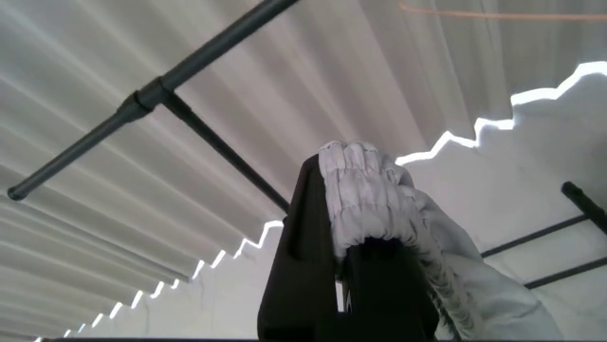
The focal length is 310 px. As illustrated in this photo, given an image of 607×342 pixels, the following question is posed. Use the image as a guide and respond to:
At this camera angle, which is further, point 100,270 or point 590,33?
point 100,270

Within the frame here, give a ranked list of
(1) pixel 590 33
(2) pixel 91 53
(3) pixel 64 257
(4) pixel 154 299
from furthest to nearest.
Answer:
(4) pixel 154 299 > (3) pixel 64 257 > (1) pixel 590 33 > (2) pixel 91 53

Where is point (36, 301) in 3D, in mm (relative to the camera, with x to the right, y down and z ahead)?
(-1647, 787, 1842)

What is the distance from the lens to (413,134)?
4.589 ft

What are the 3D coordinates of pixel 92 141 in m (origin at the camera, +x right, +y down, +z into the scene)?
(-0.355, -0.053, 0.503)

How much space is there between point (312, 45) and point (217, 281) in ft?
4.54

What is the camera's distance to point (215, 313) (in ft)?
5.37

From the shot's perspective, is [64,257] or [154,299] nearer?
[64,257]

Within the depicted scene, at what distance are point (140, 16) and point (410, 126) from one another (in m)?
1.10

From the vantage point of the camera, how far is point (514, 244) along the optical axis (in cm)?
109.0

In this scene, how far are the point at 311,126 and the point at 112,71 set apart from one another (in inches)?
29.66

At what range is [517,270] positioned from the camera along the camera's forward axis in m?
1.05

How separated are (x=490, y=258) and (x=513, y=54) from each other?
0.79m

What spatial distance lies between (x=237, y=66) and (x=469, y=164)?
3.485 ft

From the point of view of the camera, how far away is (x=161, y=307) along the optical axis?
6.192 feet

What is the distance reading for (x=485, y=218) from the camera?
3.926 feet

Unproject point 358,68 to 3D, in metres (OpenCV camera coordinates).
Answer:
(0.199, -0.390, 1.149)

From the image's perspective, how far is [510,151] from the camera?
129.2 cm

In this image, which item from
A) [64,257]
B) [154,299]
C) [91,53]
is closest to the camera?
[91,53]

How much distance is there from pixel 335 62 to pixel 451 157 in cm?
72.9

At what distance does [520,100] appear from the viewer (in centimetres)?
136.3

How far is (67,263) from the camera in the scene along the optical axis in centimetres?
165.0

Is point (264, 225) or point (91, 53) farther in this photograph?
point (264, 225)
